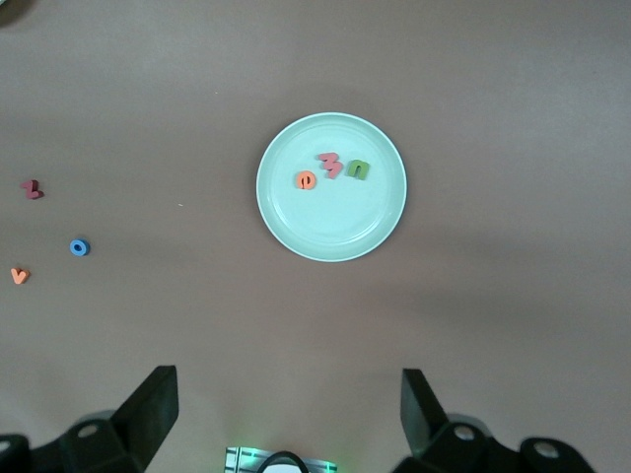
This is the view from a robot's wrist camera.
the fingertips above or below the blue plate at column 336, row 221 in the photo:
below
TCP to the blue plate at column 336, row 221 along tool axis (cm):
38
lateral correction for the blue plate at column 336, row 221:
right
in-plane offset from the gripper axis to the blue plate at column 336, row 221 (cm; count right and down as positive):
[4, -4]
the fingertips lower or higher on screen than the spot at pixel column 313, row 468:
higher
